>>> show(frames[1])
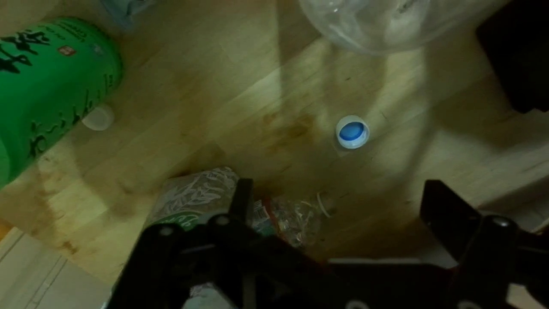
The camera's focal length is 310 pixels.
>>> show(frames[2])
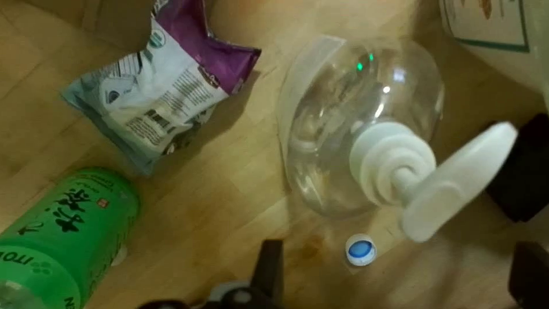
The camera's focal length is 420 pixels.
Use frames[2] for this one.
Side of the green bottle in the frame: left.
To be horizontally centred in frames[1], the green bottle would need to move right.
